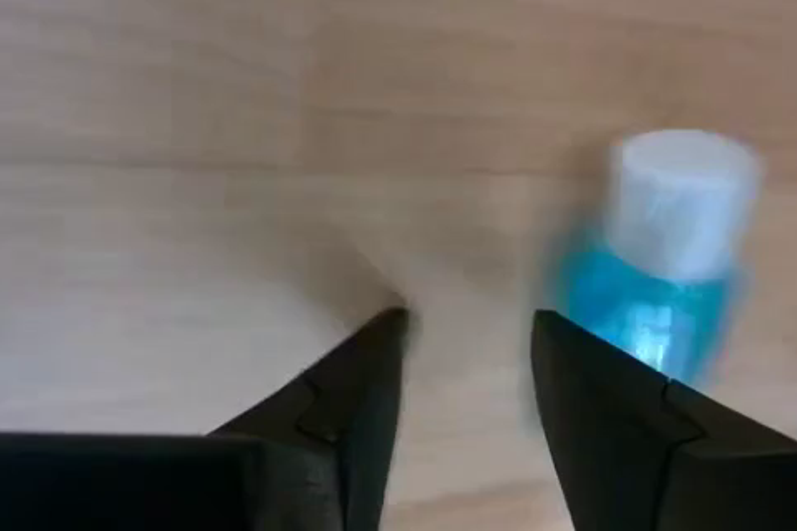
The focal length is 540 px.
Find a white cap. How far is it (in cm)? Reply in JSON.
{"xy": [684, 175], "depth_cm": 9.7}
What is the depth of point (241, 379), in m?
0.102
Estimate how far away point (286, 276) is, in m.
0.093
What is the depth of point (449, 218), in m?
0.097
